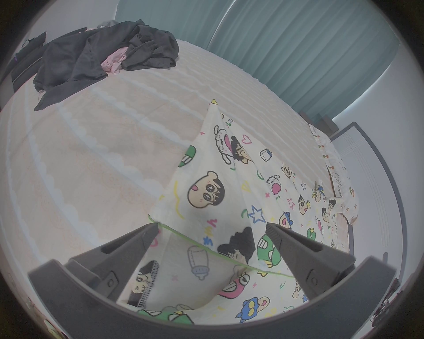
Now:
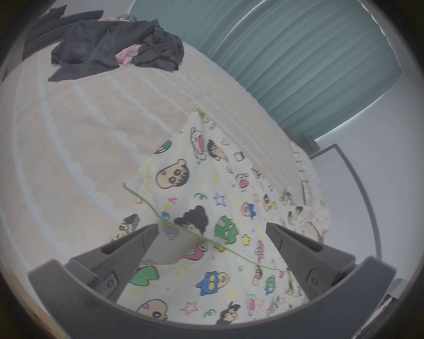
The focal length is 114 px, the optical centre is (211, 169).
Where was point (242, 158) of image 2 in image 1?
[269, 157]
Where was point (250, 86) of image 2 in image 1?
[255, 72]
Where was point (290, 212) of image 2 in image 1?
[324, 208]
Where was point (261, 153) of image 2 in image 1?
[286, 144]
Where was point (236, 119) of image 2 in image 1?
[252, 109]
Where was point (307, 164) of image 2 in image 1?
[330, 148]
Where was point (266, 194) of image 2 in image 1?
[300, 195]
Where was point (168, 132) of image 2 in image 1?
[176, 142]
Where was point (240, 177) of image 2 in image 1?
[271, 181]
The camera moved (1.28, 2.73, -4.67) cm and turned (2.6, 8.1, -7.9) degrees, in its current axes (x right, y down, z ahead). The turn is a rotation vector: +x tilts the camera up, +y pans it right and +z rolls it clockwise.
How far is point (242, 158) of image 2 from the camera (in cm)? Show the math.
Match in image 1: (269, 157)
Lens distortion: too large to triangulate
Depth by eye ≈ 30.1 cm
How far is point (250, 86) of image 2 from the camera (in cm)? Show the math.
Match in image 1: (255, 72)
Lens distortion: too large to triangulate
Depth by eye ≈ 108.3 cm
